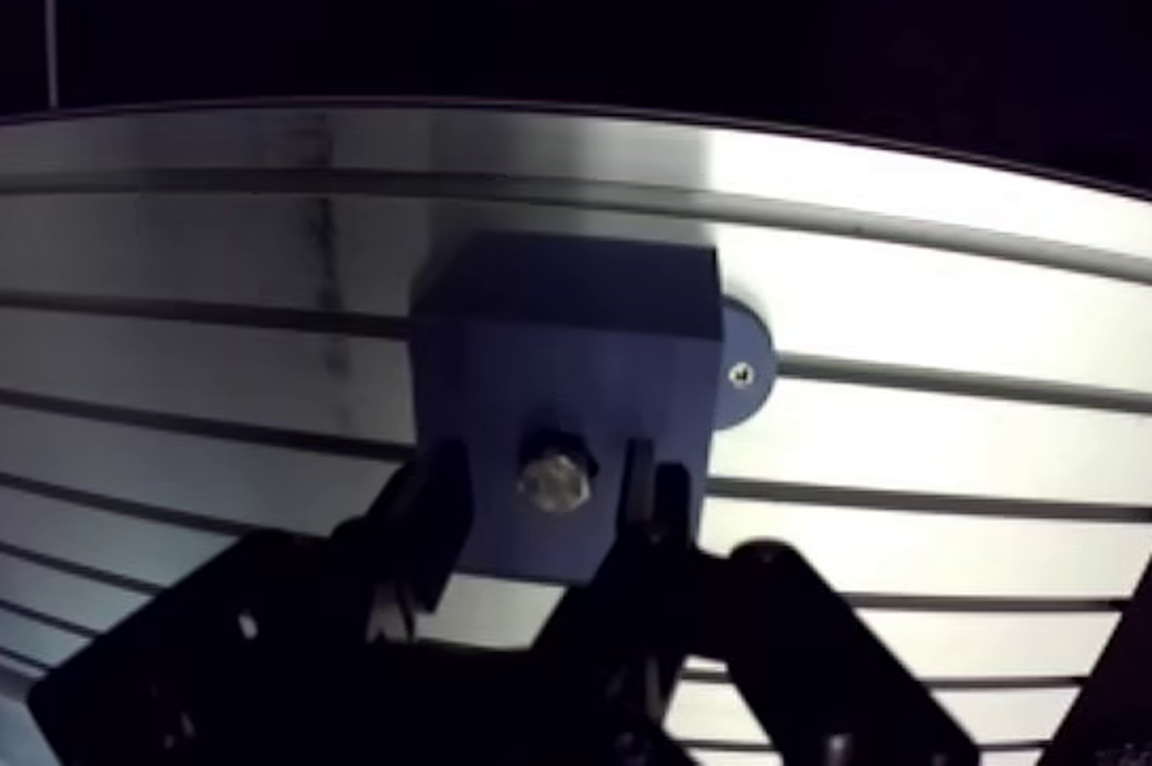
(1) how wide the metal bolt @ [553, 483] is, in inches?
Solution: 0.6
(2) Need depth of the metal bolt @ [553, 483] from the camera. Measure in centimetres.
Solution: 18.8
